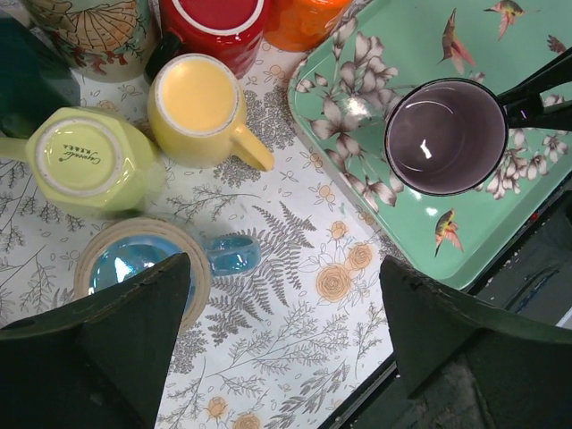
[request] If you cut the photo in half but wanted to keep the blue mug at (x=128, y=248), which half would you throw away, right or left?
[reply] Right
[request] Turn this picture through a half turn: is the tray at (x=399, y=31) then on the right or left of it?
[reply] Left
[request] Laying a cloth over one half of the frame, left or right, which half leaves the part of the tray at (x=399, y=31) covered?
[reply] Right
